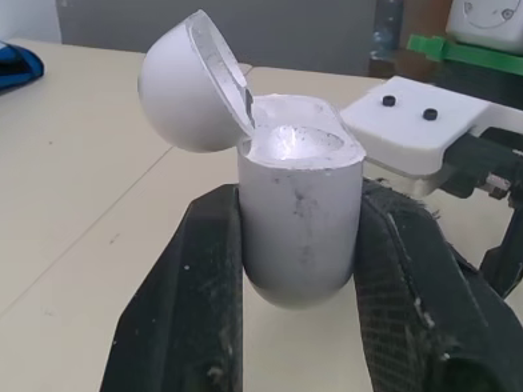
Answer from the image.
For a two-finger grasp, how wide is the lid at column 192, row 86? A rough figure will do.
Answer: Measured across, the lid at column 192, row 86 comes to 2 centimeters.
